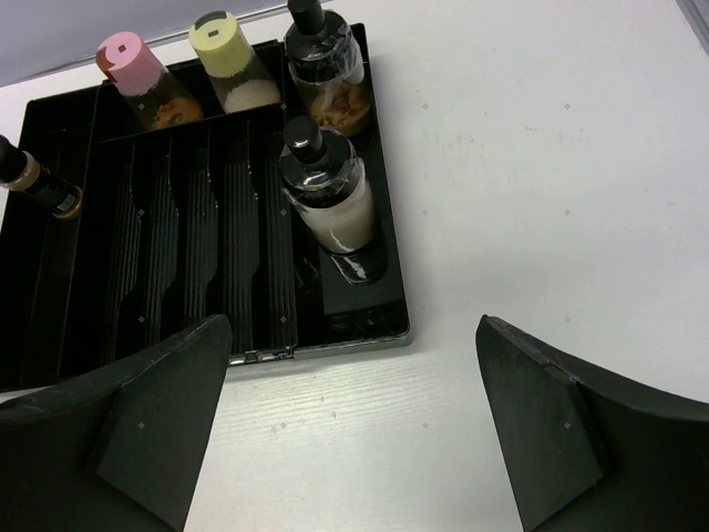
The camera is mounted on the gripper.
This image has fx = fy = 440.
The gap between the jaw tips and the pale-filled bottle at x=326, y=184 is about 18 cm.
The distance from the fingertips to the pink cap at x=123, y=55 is 38 cm.
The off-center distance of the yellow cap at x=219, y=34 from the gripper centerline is 12 cm left.
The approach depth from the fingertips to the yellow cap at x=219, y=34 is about 32 cm.
